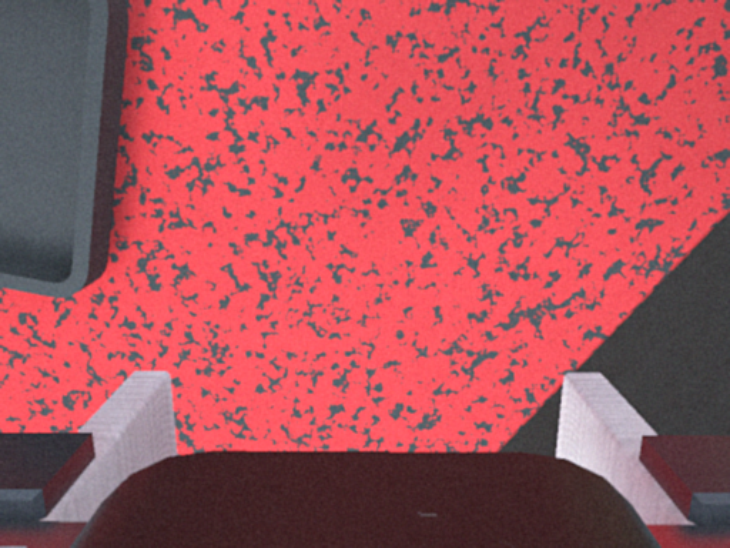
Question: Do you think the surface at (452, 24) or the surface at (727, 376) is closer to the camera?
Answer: the surface at (452, 24)

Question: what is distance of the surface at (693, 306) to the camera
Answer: 66.4 centimeters

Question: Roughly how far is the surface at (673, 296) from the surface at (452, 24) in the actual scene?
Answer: 65.2 centimeters

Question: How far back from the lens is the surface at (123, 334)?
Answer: 19.1 centimeters

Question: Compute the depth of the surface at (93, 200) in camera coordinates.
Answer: 16.5 centimeters

